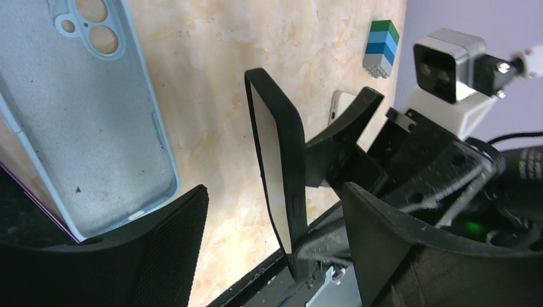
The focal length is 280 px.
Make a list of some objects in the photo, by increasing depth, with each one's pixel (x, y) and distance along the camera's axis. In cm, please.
- light blue phone case: [89, 122]; 16.9 cm
- toy brick stack: [381, 47]; 45.9 cm

